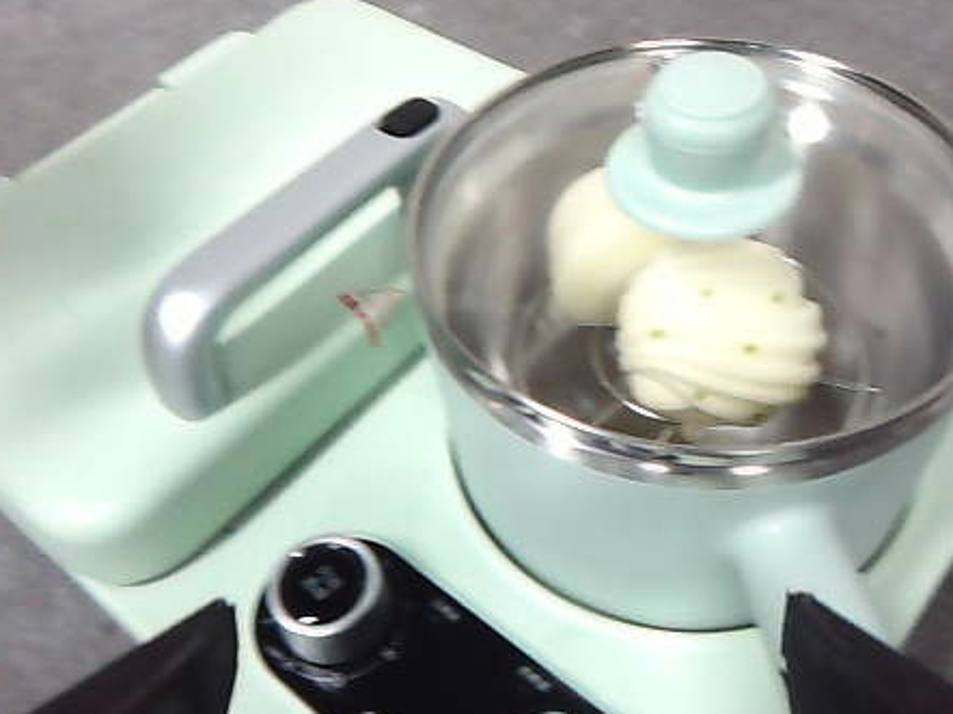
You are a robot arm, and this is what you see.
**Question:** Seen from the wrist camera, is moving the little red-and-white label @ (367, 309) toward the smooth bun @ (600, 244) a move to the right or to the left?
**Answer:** Right

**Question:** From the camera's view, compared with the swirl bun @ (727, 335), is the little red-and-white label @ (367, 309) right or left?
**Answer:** Left

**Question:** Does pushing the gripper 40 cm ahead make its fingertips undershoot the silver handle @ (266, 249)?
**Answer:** No

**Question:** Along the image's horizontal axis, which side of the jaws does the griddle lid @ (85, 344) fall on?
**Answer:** Left

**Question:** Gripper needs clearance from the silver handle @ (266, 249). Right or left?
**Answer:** Right

